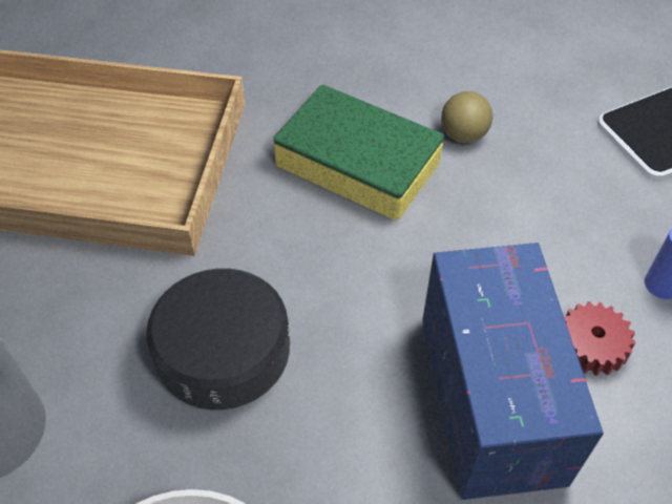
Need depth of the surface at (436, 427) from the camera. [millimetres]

479

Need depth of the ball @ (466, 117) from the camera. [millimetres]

590

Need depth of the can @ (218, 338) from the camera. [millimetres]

475

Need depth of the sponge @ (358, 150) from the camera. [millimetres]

573

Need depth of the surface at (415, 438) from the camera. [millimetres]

475

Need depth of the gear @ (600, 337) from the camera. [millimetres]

511

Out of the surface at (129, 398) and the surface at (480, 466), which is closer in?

surface at (480, 466)

